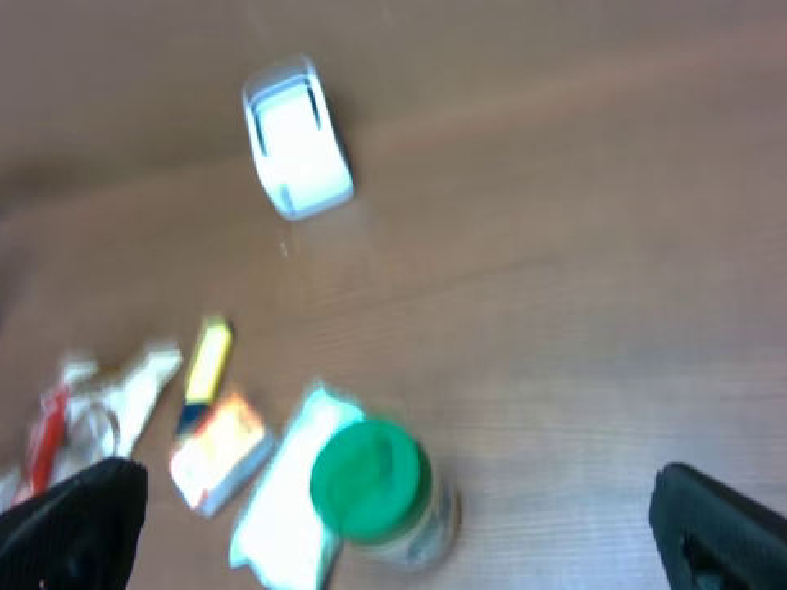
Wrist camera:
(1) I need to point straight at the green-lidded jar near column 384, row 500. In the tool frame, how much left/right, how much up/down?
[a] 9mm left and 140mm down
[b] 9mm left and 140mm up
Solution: [a]
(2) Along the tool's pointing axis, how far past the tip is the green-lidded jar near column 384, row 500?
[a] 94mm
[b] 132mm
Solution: [b]
